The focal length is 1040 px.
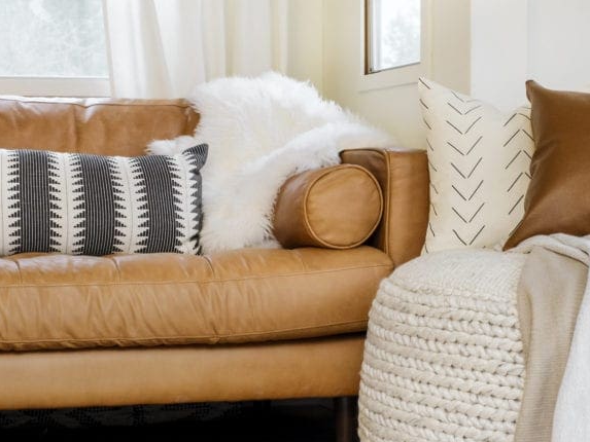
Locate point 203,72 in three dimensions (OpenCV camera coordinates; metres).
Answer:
(-0.33, -0.53, 3.71)

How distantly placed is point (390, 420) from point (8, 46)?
2.28 metres

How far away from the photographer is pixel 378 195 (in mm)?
2594

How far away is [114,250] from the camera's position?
2799 mm

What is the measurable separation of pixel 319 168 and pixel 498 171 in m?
0.45

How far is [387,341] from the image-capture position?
7.12 feet

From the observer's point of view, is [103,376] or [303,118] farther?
[303,118]

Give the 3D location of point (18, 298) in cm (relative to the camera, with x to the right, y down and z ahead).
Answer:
(-61, 17, 228)

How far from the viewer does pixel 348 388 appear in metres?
2.50

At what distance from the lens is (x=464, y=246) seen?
255cm

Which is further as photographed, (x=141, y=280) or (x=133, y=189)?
(x=133, y=189)

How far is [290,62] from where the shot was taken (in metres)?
3.92

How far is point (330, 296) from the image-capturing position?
242cm

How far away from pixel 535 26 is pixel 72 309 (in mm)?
1631

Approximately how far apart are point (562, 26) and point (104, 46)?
1641mm

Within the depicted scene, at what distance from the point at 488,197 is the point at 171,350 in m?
0.87

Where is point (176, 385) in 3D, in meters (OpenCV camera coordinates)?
(-0.27, 0.38, 2.39)

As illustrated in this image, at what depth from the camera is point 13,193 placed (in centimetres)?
274

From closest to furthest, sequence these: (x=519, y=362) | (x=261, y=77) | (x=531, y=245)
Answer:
(x=519, y=362) → (x=531, y=245) → (x=261, y=77)

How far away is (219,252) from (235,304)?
0.83 feet

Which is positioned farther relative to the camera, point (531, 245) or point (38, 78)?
point (38, 78)

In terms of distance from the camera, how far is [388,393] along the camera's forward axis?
2132 millimetres

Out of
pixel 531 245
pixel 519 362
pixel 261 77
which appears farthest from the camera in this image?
pixel 261 77
